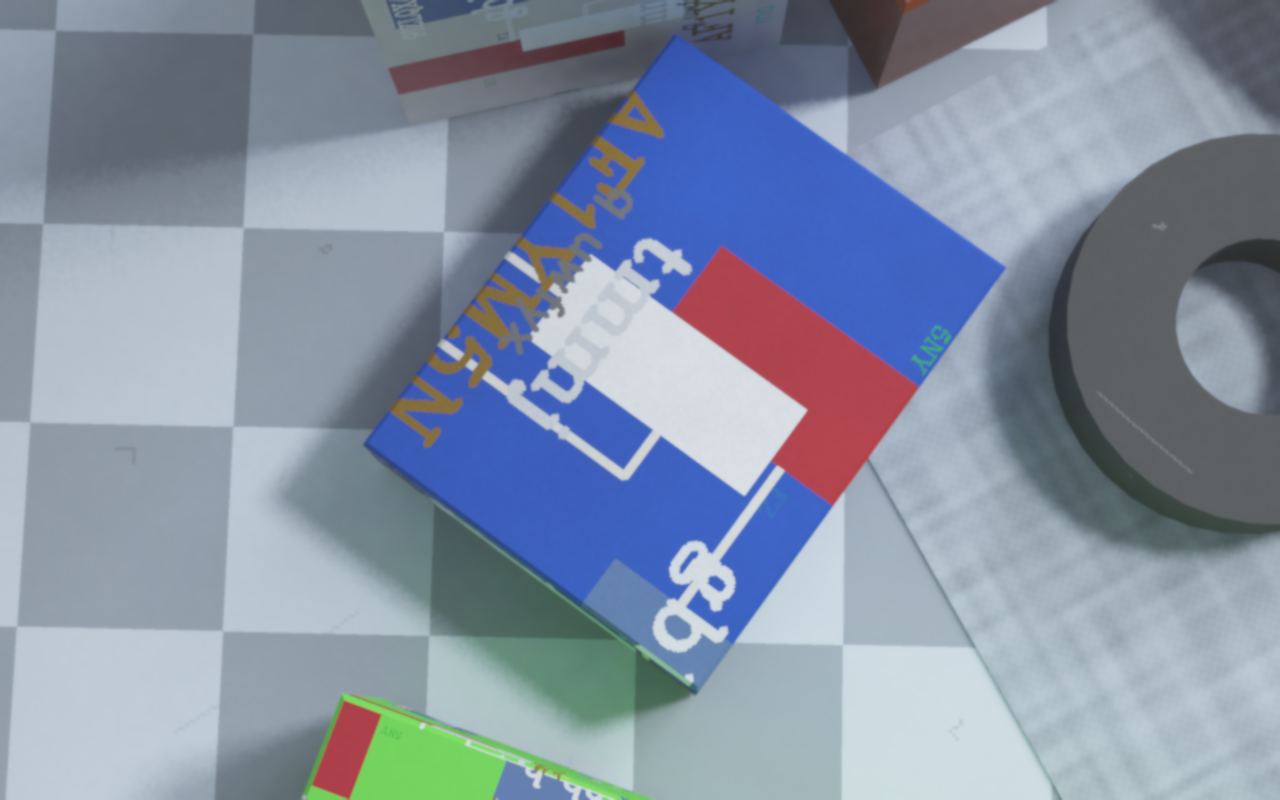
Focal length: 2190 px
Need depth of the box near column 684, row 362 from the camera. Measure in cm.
38.0
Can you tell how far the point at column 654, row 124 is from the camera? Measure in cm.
38.6
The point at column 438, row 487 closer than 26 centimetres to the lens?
Nope
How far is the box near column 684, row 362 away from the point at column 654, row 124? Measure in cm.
4.3
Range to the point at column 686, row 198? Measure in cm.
38.4
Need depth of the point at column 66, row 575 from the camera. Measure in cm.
40.5
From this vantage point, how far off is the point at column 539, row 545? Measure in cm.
37.5
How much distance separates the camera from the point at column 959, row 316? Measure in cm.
38.1
